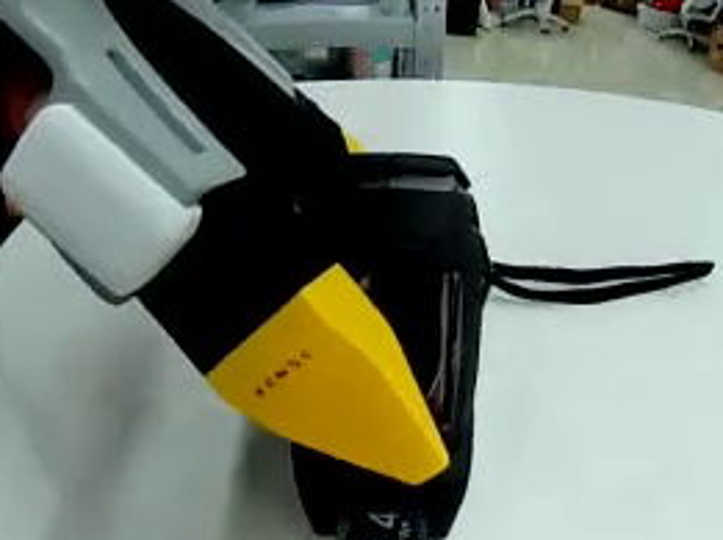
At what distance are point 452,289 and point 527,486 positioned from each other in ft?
0.261

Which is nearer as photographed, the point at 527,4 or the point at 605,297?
the point at 605,297

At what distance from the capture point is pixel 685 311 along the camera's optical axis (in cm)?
23.3

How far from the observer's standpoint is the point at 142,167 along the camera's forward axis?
0.310 feet

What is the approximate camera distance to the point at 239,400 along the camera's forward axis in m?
0.108

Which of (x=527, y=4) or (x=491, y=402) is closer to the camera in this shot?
(x=491, y=402)

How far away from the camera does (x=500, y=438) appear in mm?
180

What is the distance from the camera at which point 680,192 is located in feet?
1.087

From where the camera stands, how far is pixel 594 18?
4.587 metres

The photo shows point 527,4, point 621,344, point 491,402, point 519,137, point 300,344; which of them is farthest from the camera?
point 527,4

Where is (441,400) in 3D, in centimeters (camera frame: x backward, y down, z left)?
(-12.3, 2.8, -1.7)

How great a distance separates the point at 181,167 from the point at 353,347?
4.5 cm

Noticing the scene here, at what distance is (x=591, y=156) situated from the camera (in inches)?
14.44

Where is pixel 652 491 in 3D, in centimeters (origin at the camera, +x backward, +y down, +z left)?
(-15.9, 6.8, -9.2)

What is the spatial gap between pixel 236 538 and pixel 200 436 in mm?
42

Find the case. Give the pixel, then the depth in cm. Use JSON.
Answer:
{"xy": [394, 300], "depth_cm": 12.3}

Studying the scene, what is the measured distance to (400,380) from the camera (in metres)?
0.111

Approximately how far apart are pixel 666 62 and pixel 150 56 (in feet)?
14.775
